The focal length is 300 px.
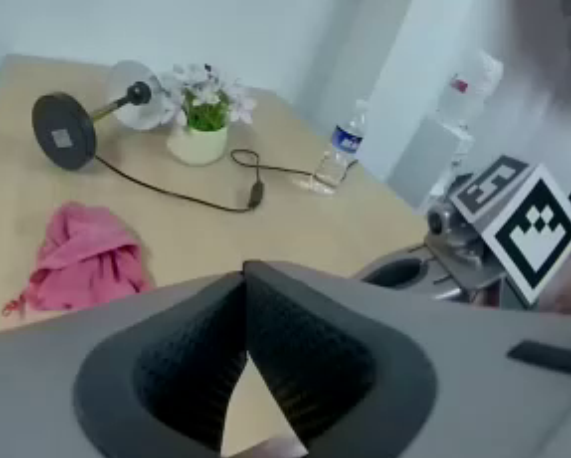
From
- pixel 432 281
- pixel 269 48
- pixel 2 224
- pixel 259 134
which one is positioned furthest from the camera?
pixel 269 48

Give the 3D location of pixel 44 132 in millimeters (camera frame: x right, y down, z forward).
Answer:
(-390, -128, 377)

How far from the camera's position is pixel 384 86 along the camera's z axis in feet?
4.089

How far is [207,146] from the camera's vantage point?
0.584 m

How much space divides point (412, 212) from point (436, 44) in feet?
3.317

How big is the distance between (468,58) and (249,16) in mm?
1393

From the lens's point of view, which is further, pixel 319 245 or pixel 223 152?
pixel 223 152

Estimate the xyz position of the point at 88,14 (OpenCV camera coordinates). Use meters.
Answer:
(-0.595, -0.603, 0.613)

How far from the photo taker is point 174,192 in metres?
0.520

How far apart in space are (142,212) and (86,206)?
0.088m

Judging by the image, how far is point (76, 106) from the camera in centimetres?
35.7

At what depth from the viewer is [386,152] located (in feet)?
5.540

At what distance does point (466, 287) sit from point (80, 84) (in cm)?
88.1

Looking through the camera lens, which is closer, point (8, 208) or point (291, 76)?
point (8, 208)

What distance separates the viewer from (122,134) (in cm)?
56.2

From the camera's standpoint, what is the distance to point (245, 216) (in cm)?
56.1

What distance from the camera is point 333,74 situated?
1315 millimetres

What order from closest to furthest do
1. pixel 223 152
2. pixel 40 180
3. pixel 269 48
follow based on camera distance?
pixel 40 180, pixel 223 152, pixel 269 48

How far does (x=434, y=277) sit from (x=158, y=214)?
40.2 centimetres

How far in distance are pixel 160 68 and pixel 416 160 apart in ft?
5.193

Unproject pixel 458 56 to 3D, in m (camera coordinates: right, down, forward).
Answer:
(1.102, -0.945, 1.516)

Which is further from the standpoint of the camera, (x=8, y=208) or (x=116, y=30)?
(x=116, y=30)

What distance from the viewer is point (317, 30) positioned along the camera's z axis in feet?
3.637
